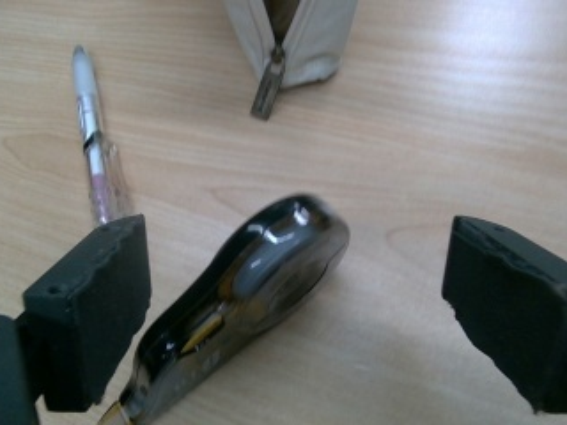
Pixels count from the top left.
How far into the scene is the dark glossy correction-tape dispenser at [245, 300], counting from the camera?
8.9 cm
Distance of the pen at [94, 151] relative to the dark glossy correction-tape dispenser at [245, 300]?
12.8 cm
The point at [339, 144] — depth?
17.7 cm
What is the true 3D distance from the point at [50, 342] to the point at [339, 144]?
14.1 cm
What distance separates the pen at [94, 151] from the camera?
17.6 cm
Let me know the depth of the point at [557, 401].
6.9 cm
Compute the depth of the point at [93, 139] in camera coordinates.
17.9 cm
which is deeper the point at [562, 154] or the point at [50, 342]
the point at [562, 154]
